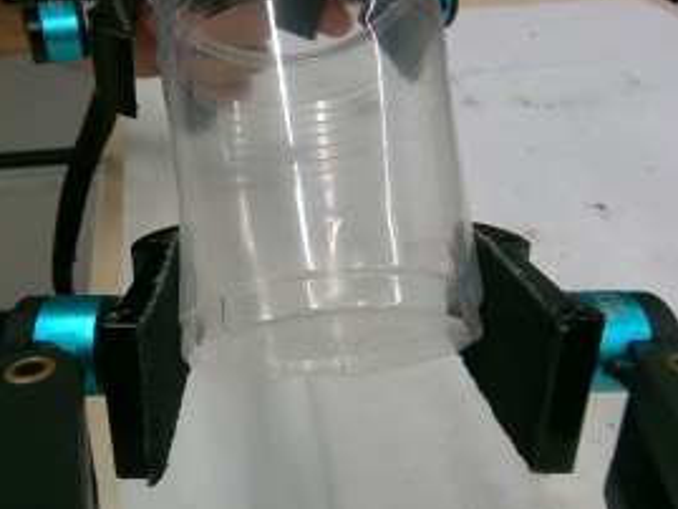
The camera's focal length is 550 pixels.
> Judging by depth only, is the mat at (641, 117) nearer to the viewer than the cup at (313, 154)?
no
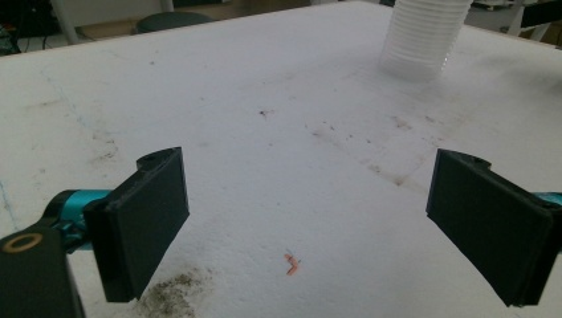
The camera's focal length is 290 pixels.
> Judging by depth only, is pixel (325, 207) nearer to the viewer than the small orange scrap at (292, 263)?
no
